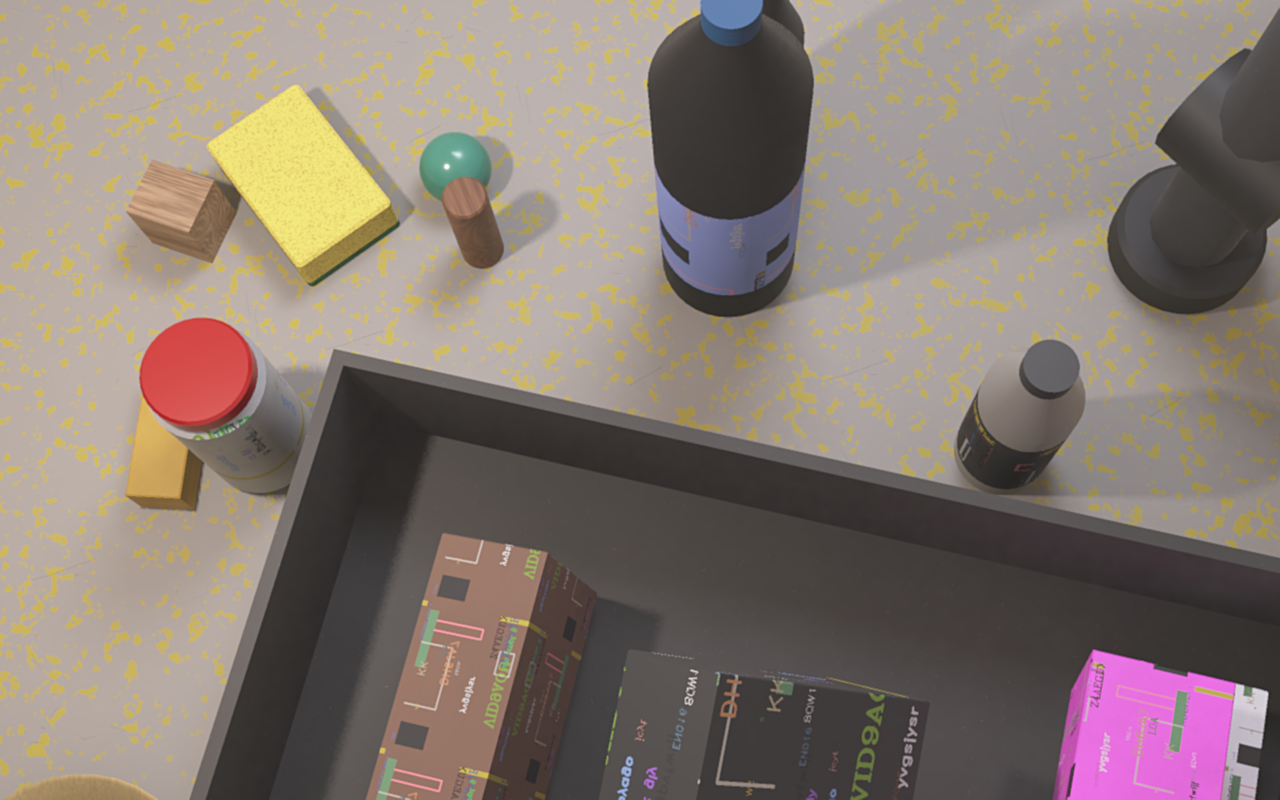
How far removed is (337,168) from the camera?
105.0 centimetres

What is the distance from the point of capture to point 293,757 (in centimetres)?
96.7

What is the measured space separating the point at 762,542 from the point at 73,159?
1.796 feet

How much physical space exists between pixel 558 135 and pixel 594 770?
428 millimetres

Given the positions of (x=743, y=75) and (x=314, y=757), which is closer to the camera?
(x=743, y=75)

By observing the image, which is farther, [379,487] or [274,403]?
[379,487]

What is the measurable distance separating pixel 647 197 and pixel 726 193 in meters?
0.215

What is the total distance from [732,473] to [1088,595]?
237 mm

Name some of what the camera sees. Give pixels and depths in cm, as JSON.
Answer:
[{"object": "jar", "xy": [225, 403], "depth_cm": 88.6}, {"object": "bottle", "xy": [729, 155], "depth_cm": 82.2}]

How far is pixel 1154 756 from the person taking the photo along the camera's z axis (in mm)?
801

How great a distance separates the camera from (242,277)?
1.069 meters

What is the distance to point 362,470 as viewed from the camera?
1.004 meters

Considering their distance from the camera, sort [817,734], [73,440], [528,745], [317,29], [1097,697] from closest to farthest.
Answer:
[817,734] < [1097,697] < [528,745] < [73,440] < [317,29]

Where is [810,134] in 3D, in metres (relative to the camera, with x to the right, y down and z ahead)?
(0.116, -0.181, 1.082)

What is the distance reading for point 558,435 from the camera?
95.0 cm

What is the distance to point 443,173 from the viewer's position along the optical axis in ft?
3.403

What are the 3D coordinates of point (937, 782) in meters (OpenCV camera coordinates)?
(0.177, 0.228, 0.944)

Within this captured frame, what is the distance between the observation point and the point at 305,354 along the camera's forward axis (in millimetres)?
1050
